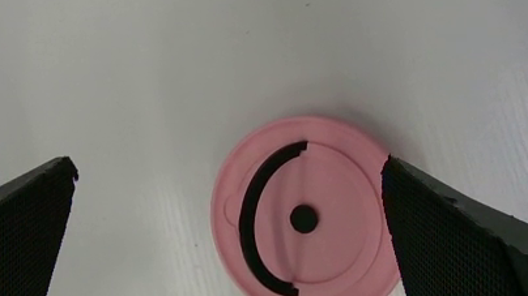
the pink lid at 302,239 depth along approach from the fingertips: 48 mm
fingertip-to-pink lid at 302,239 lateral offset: right 43 mm
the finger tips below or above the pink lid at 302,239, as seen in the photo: above
